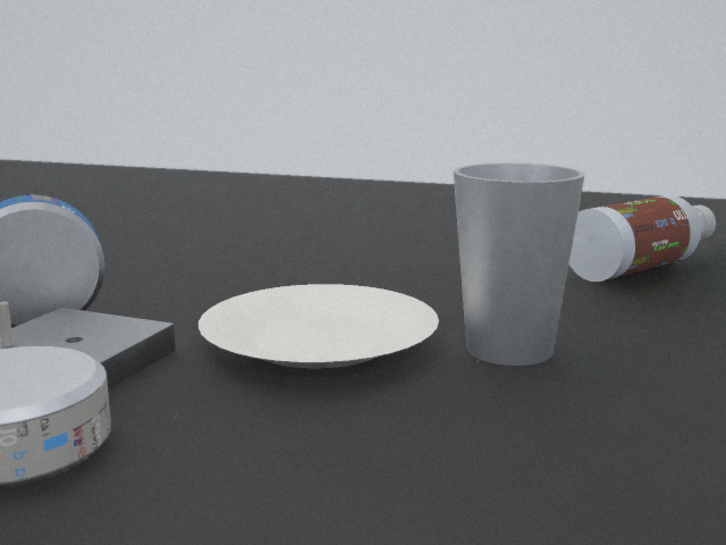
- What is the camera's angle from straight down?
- 74 degrees
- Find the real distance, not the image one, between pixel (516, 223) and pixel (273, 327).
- 6.9 in
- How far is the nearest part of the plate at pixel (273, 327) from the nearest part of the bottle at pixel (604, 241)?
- 6.8 in
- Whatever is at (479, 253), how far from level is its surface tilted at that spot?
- 84 degrees
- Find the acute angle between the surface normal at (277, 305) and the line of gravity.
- 23 degrees
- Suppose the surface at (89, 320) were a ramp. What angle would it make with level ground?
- 0 degrees
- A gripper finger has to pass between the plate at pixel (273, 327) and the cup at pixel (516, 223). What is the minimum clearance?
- 0.6 in
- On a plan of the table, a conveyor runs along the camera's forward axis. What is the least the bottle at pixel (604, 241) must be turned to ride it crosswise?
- 36 degrees
